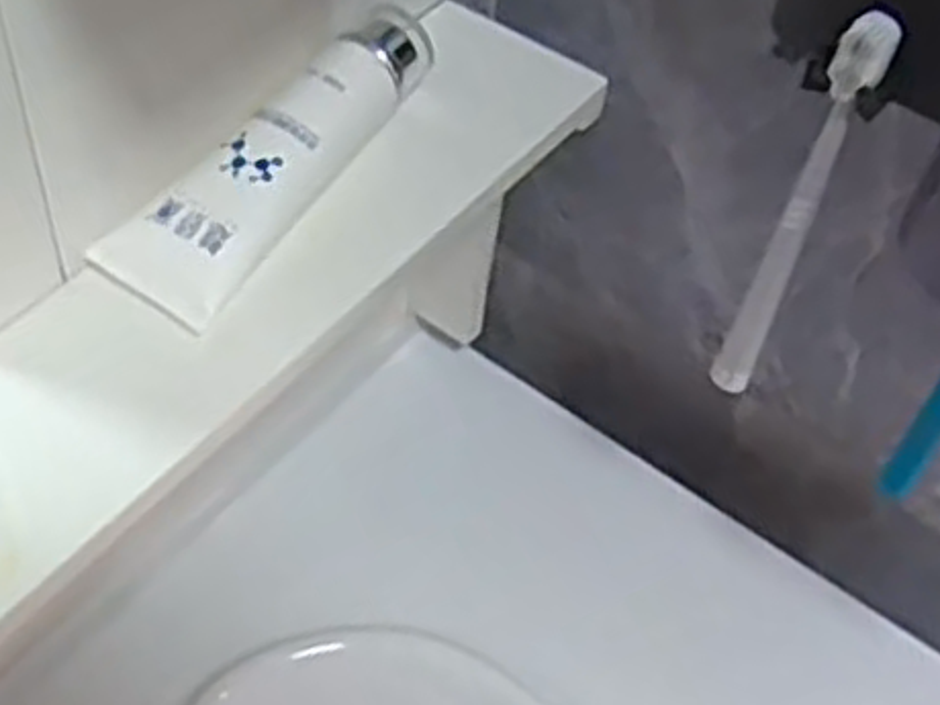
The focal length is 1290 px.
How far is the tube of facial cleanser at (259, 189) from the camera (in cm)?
51.7
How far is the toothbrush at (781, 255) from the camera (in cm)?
48.5
